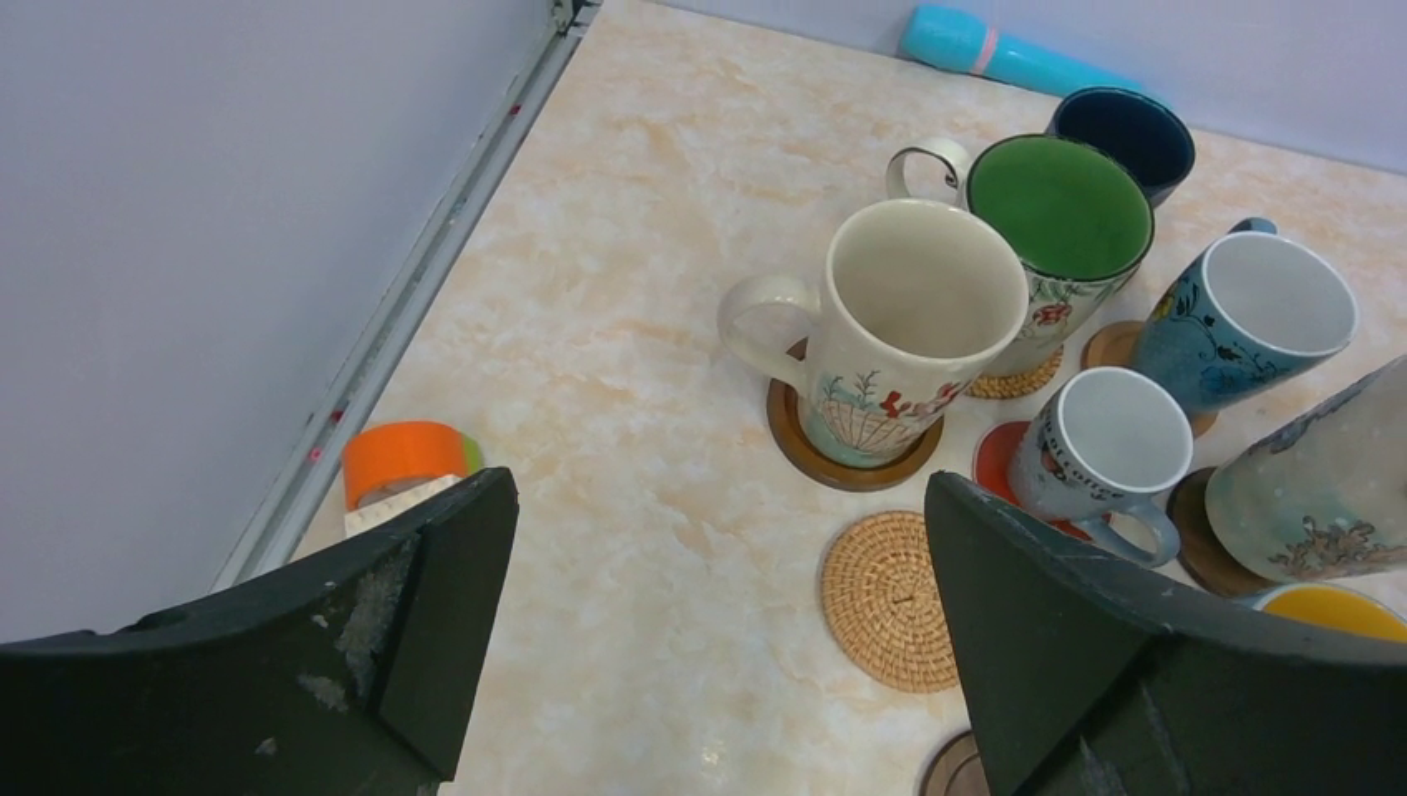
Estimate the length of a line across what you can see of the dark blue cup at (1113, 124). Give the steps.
Actual size: about 8.9 cm
Edge pixels: (1070, 95), (1187, 176)
Apparent size = sqrt((1187 - 1070)^2 + (176 - 95)^2) = 142 px
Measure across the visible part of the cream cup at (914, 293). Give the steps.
Actual size: about 12.8 cm
Edge pixels: (794, 390), (993, 230)
Apparent size = sqrt((993 - 794)^2 + (390 - 230)^2) = 255 px
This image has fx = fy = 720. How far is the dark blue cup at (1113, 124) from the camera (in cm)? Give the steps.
Depth = focal length * actual size / apparent size = 720 * 8.9 / 142 = 45.1 cm
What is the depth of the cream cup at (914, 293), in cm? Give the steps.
Depth = focal length * actual size / apparent size = 720 * 12.8 / 255 = 36.1 cm
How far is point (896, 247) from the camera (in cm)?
35.6
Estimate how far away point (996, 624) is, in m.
0.111
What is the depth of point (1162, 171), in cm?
45.5
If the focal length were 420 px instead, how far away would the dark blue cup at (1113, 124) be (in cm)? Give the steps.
Depth = focal length * actual size / apparent size = 420 * 8.9 / 142 = 26.3 cm
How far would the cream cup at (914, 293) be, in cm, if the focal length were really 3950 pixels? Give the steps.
Depth = focal length * actual size / apparent size = 3950 * 12.8 / 255 = 198.3 cm
